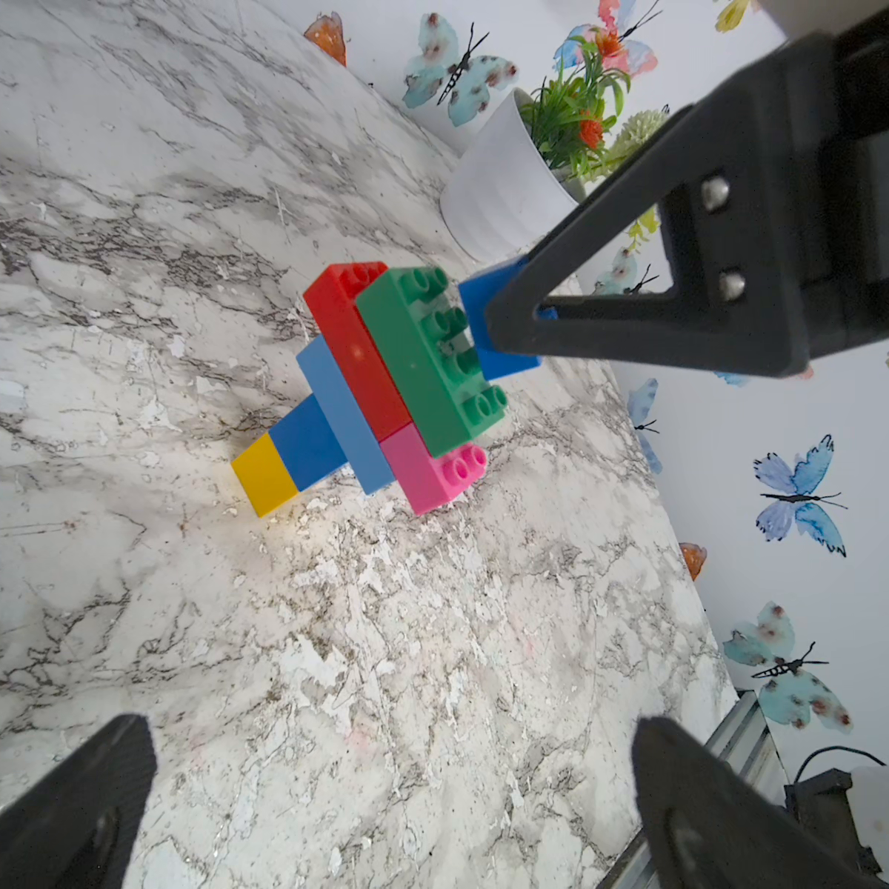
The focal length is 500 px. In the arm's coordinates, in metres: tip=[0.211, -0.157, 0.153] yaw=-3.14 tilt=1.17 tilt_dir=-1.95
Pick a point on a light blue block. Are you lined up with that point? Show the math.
Light blue block: at (344, 415)
Where the gripper would land, going straight down: (130, 761)
Offset right in the picture: about 0.019 m
Offset up in the picture: about 0.105 m
Picture right, in the arm's axes = (cos(yaw), sin(yaw)) = (cos(-3.14), sin(-3.14)) = (-1.000, -0.002)
Picture up, in the arm's axes = (-sin(yaw), cos(yaw)) = (0.002, -1.000)
Move = offset right * picture right + offset up * picture up = 0.019 * (-1.000, -0.002) + 0.105 * (0.002, -1.000) = (-0.019, -0.105) m
Goal = tip + move = (0.211, -0.157) + (-0.019, -0.105) = (0.192, -0.262) m
Distance to move = sqrt((-0.019)^2 + (-0.105)^2) = 0.107 m
Lined up (within 0.02 m)? 0.107 >= 0.02, so no
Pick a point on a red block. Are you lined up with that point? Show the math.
Red block: at (333, 291)
Where the gripper would land, going straight down: (130, 761)
Offset right in the picture: about -0.008 m, after correcting for the viewing angle (in raw pixels, the point is right of the landing spot)
Offset up in the picture: about 0.125 m
Picture right, in the arm's axes = (cos(yaw), sin(yaw)) = (cos(-3.14), sin(-3.14)) = (-1.000, -0.002)
Picture up, in the arm's axes = (-sin(yaw), cos(yaw)) = (0.002, -1.000)
Move = offset right * picture right + offset up * picture up = -0.008 * (-1.000, -0.002) + 0.125 * (0.002, -1.000) = (0.008, -0.125) m
Goal = tip + move = (0.211, -0.157) + (0.008, -0.125) = (0.219, -0.282) m
Distance to move = sqrt(0.008^2 + (-0.125)^2) = 0.125 m
Lined up (within 0.02 m)? 0.125 >= 0.02, so no
